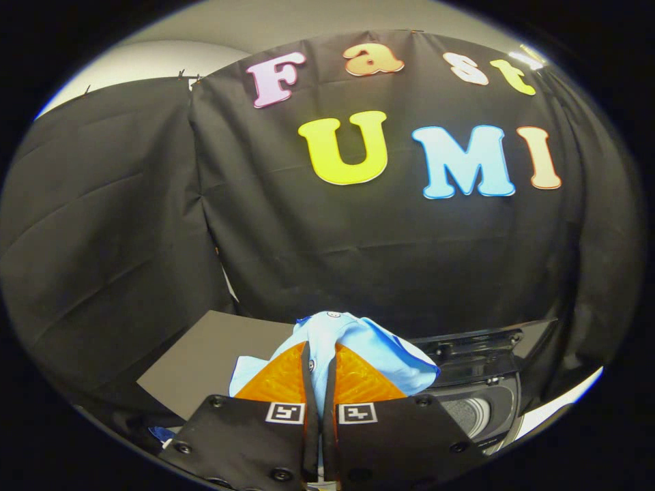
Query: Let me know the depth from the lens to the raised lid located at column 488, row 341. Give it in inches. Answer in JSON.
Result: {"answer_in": 10.6}
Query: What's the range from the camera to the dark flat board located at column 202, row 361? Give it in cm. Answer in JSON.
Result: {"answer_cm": 33.6}
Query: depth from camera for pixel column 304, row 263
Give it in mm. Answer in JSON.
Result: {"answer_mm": 922}
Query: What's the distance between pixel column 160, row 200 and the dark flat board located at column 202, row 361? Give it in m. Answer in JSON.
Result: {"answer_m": 0.701}
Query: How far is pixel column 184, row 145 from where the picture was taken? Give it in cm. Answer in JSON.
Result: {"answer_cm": 72.4}
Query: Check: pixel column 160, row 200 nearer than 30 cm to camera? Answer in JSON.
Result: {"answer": false}
